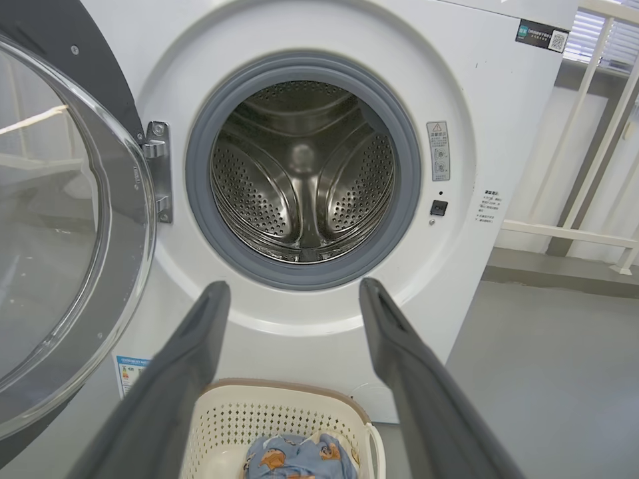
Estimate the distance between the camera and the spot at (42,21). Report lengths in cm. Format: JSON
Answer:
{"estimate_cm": 22.6}
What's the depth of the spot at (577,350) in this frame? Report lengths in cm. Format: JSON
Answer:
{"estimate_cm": 100.3}
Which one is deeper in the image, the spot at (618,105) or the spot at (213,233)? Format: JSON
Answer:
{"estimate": "spot at (618,105)"}
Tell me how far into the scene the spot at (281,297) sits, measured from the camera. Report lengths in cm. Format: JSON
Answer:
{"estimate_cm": 52.3}
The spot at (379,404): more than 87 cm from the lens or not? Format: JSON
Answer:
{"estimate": false}
